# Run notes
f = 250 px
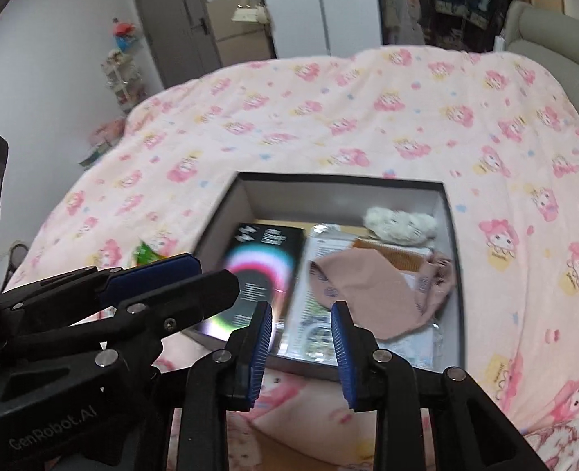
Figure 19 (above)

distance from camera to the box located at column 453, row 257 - 22.7 cm.
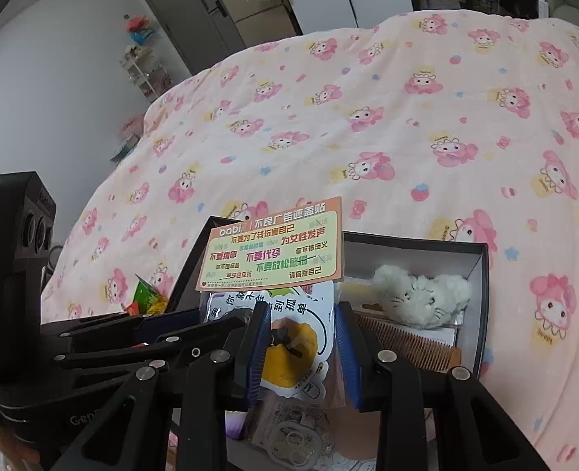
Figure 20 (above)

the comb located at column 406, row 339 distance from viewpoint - 20.0 cm.
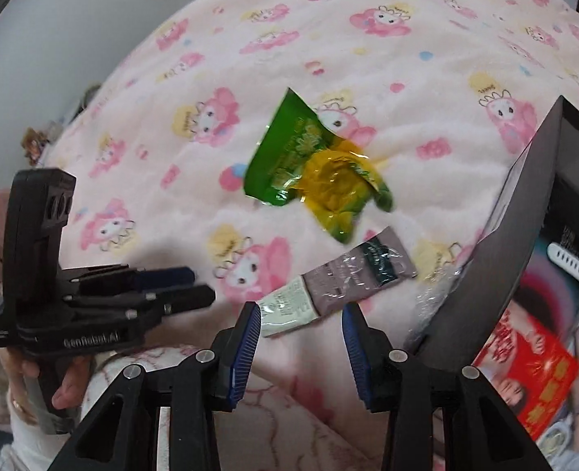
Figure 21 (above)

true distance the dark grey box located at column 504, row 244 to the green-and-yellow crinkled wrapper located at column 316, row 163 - 15.6 cm.
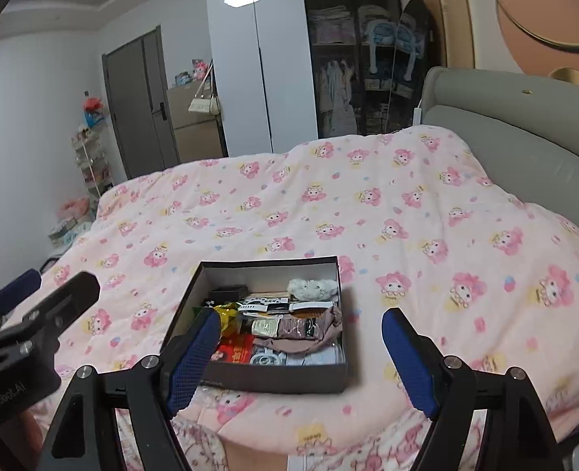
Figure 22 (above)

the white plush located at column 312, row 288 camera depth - 48.7 cm.
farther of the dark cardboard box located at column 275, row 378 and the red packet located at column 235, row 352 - The red packet.
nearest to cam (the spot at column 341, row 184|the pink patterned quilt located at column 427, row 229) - The pink patterned quilt located at column 427, row 229.
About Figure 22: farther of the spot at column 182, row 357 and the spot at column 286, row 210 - The spot at column 286, row 210.
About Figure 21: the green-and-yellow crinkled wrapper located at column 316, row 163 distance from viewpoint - 20.5 cm.
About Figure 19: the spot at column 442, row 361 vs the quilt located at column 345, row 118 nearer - The spot at column 442, row 361.
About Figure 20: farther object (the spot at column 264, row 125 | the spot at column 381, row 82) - The spot at column 264, row 125.
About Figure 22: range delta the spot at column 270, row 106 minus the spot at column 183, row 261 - 116.1 cm.
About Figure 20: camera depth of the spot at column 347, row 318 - 10.5 cm.
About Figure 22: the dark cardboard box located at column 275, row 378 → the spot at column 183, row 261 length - 46.0 cm.
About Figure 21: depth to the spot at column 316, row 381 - 16.7 cm.
